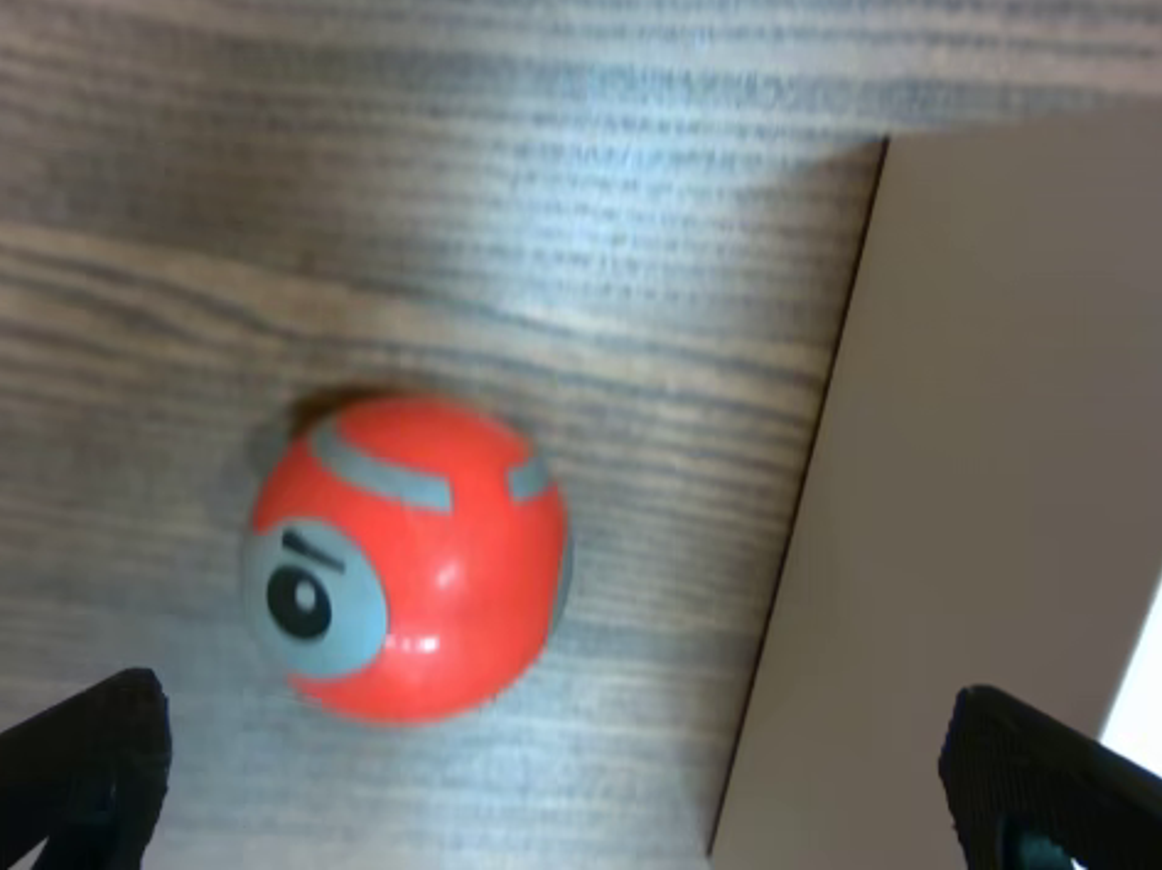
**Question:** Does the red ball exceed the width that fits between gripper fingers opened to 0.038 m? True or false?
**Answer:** True.

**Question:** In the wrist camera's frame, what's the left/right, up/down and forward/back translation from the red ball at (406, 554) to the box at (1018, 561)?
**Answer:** 0.09 m right, 0.00 m down, 0.00 m forward.

